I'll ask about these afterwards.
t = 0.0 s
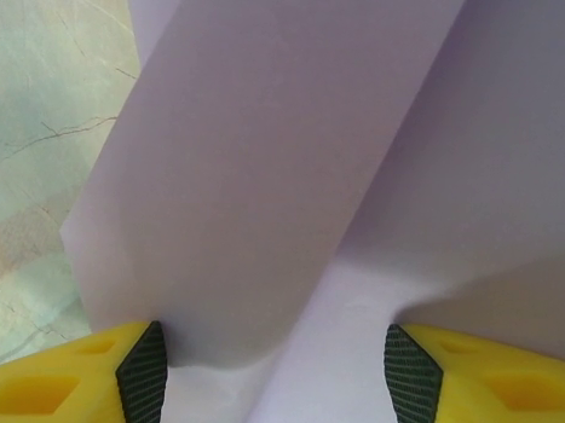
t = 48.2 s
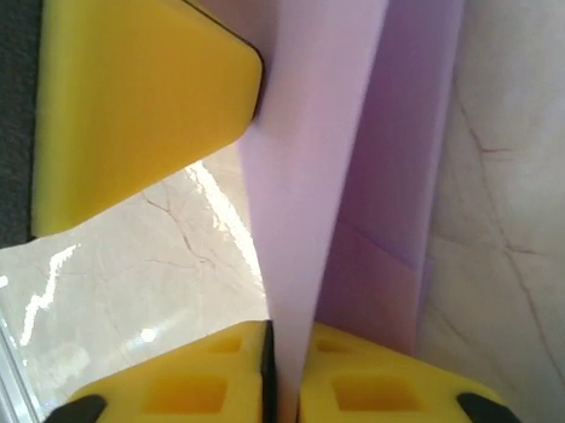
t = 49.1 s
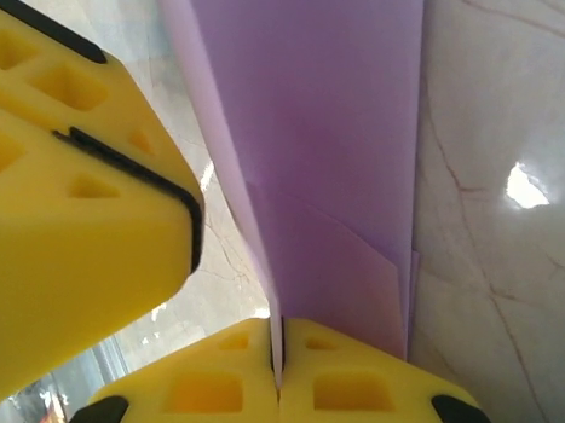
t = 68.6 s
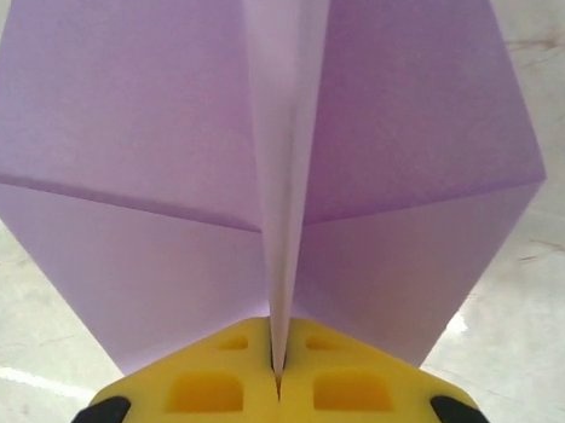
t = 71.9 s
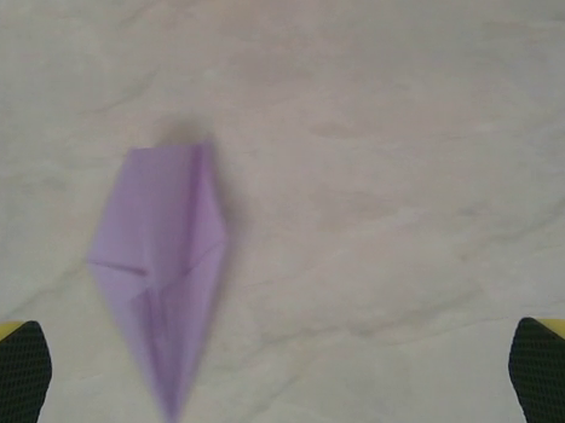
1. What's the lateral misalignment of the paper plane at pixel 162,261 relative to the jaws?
84 millimeters to the left.
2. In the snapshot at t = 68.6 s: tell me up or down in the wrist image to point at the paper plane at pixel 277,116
Up.
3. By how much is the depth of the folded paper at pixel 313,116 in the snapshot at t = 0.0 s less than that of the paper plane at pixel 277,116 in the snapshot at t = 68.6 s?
22 millimeters.
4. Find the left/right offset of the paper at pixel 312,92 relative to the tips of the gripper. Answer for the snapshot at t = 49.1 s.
6 millimeters to the right.
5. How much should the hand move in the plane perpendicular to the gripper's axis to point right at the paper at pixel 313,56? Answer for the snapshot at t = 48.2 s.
6 millimeters to the right; 53 millimeters up.
